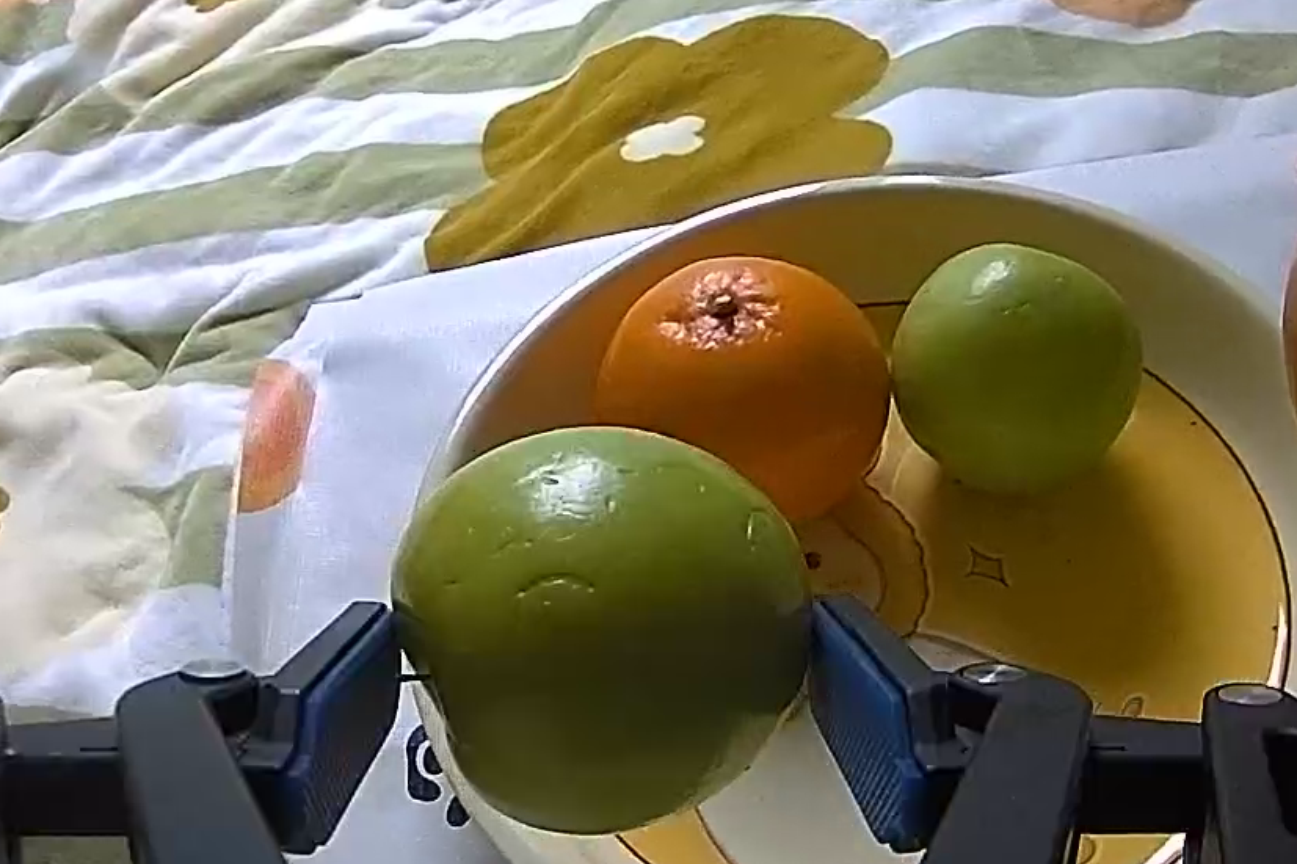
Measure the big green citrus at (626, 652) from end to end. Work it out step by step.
Actual size ≈ 4.9 cm
Edge pixels: (533, 435), (693, 807)
Apparent size = √((693 − 533)² + (807 − 435)²) = 405 px
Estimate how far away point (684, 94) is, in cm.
70.2
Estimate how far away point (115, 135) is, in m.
0.828
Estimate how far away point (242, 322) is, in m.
0.657
